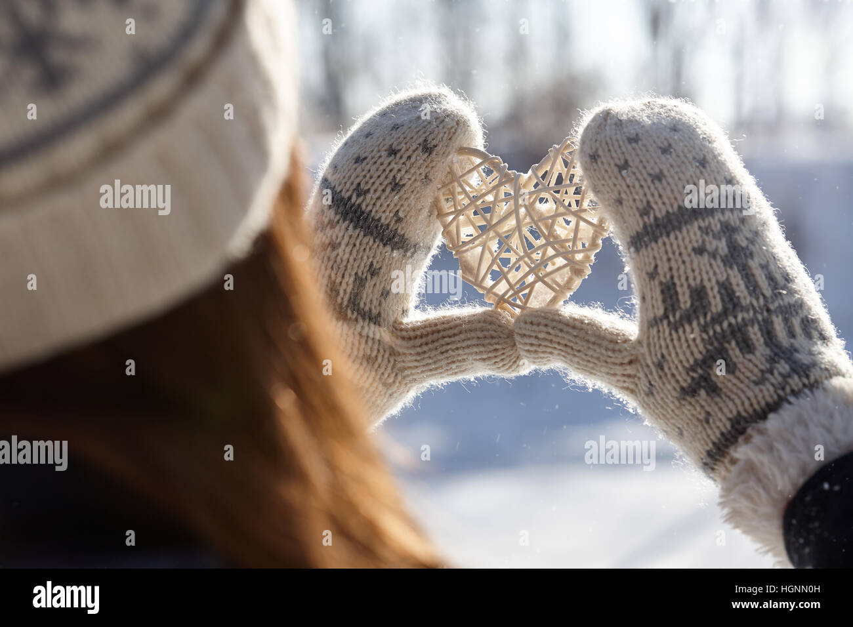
The woven rattan heart ornament at column 520, row 226 is roughly 9.5 cm across.
